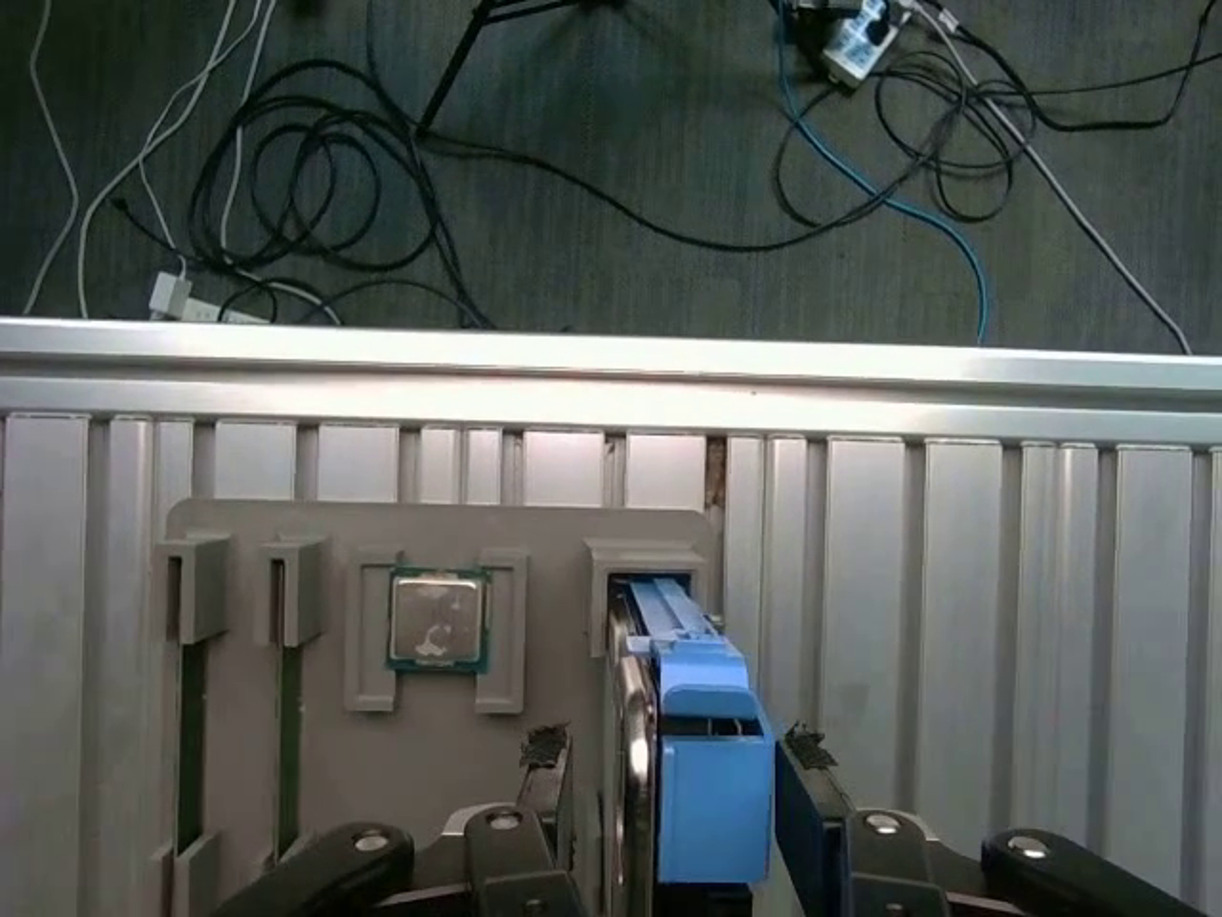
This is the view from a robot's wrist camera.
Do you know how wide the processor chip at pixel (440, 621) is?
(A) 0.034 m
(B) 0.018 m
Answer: A
